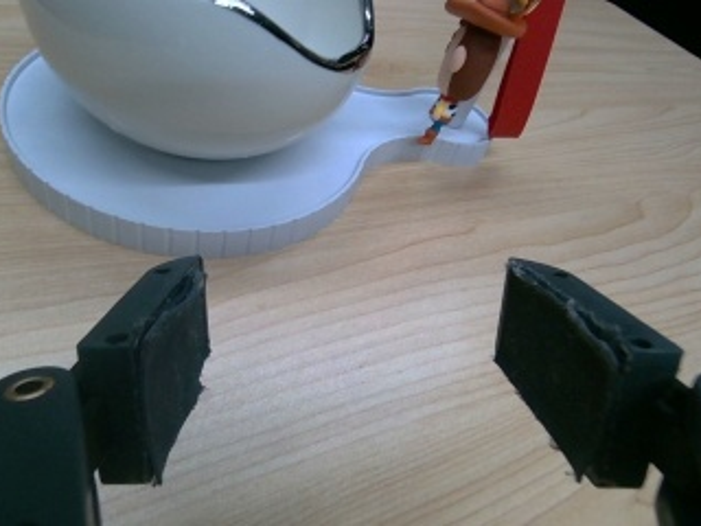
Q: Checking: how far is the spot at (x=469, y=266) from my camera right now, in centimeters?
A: About 22.8 centimeters
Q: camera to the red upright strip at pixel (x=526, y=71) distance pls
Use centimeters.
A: About 24.6 centimeters
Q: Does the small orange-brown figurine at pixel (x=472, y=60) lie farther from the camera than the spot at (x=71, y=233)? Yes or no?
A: Yes
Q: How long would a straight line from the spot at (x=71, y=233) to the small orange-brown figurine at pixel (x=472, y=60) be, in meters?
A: About 0.188 meters
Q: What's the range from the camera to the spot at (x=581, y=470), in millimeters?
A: About 78 millimeters
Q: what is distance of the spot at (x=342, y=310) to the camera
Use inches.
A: About 7.5 inches
